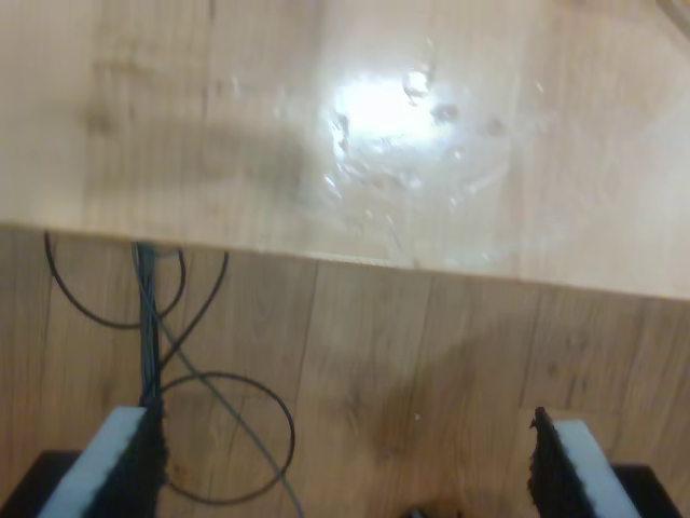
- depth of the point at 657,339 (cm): 112
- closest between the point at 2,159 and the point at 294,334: point at 2,159
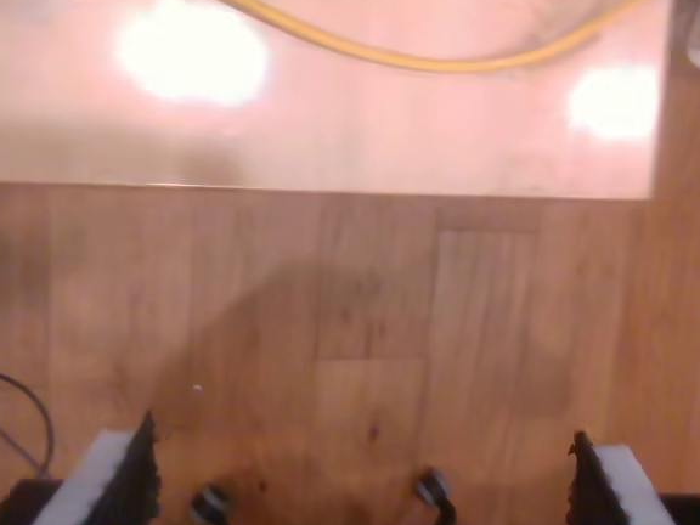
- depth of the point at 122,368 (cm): 36
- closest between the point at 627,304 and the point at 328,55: point at 328,55
